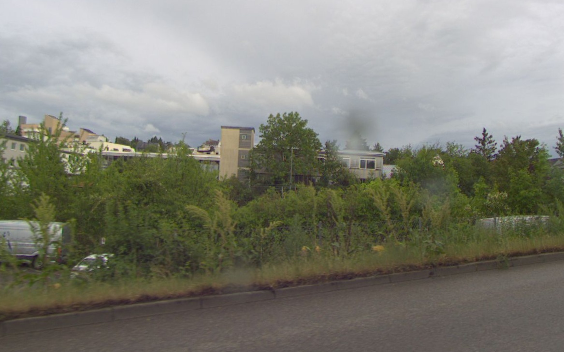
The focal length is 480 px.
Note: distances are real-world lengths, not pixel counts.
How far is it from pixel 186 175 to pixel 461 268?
27.3m

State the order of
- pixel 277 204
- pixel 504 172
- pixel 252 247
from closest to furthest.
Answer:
pixel 252 247 < pixel 277 204 < pixel 504 172

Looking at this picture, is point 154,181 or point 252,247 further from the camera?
point 154,181

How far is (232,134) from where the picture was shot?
74019 millimetres

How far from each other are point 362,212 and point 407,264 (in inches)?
836

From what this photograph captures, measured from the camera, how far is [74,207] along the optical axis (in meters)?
29.6

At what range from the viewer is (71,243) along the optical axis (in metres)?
6.80

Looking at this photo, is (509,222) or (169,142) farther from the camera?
(169,142)

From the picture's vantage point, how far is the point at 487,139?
7470 cm

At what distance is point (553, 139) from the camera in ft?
96.9

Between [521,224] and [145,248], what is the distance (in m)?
10.8

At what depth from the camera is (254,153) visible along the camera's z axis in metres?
69.0

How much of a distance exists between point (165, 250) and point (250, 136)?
67304 mm

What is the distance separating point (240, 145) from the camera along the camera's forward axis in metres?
74.1

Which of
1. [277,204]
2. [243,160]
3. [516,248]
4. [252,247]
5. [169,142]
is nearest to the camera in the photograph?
[252,247]

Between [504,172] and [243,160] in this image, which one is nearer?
[504,172]

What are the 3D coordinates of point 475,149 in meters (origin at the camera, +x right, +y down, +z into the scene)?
(28.63, -3.76, 72.72)

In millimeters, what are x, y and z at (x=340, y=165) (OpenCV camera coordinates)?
(8449, -1472, 70036)

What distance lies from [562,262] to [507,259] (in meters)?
1.02

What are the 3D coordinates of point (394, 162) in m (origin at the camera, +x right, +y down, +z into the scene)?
(16.93, -1.97, 73.57)

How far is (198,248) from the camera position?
7.73 metres

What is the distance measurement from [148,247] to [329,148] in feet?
206

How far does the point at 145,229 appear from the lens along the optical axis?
688 centimetres
